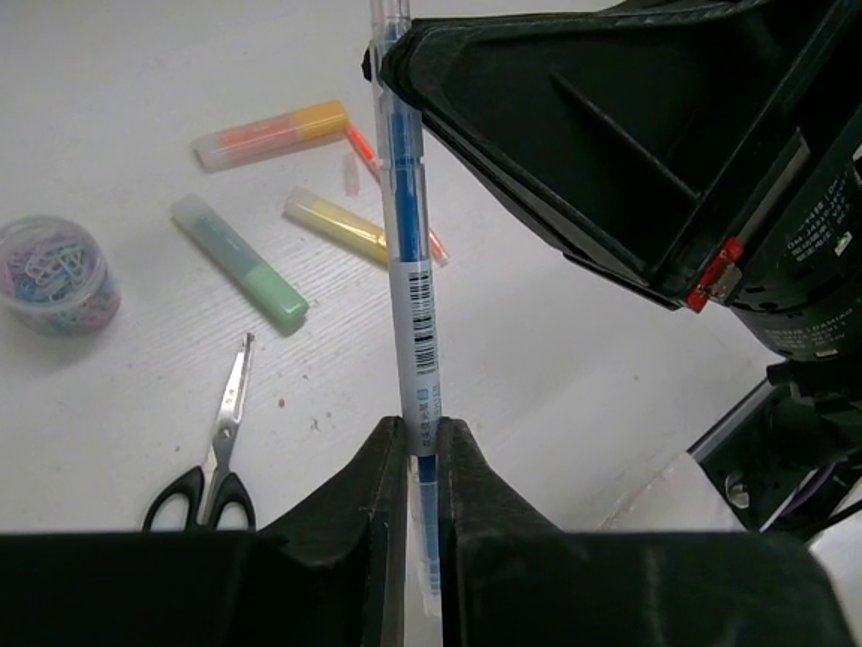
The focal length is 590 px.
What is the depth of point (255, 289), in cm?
40.7
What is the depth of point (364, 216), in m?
0.459
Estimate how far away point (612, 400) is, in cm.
48.0
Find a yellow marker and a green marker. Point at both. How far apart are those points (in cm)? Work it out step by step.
Yellow marker: at (322, 214), depth ≈ 43.9 cm
Green marker: at (193, 214), depth ≈ 41.2 cm
Difference in the image plane ≈ 8.6 cm
Depth difference = 43.9 − 41.2 = 2.7 cm
Distance = √(difference in the image plane² + depth difference²) = √(8.6² + 2.7²) = 9.0 cm
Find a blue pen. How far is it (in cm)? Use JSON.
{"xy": [398, 123], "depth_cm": 11.9}
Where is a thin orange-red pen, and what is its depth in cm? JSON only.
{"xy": [355, 138], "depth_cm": 47.3}
